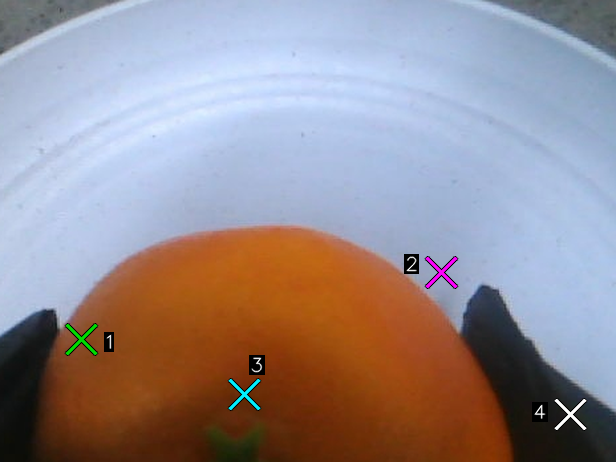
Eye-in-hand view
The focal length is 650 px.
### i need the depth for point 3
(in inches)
3.1 inches.

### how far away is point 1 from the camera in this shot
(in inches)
3.6 inches.

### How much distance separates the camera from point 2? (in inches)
6.4 inches.

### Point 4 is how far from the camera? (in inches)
3.3 inches.

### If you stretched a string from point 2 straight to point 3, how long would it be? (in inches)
3.6 inches.

